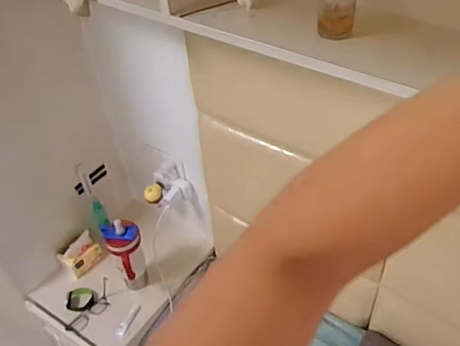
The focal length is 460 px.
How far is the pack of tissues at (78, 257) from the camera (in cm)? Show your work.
Endpoints: (67, 270), (98, 243)
True size: about 13.8 cm
Apparent size = sqrt((98 - 67)^2 + (270 - 243)^2) = 41 px
Distance = focal length * true size / apparent size = 460 * 13.8 / 41 = 154.8 cm
